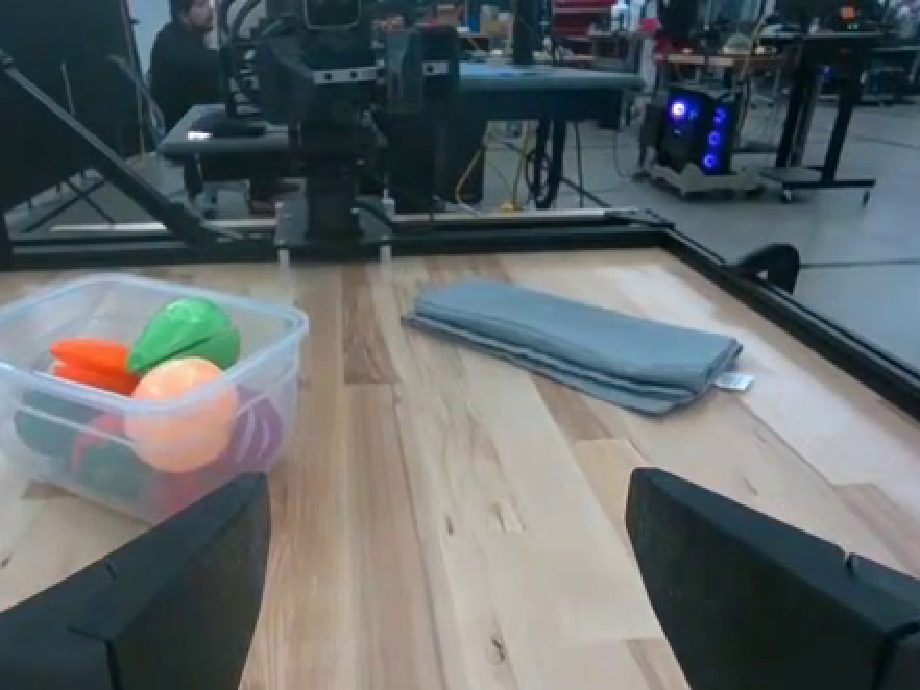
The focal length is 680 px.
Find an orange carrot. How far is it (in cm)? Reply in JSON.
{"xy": [88, 353], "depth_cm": 34.8}
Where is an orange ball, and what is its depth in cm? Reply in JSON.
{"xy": [182, 438], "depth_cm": 30.0}
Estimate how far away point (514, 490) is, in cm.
36.6
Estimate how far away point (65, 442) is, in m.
0.339
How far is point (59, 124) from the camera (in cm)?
64.4
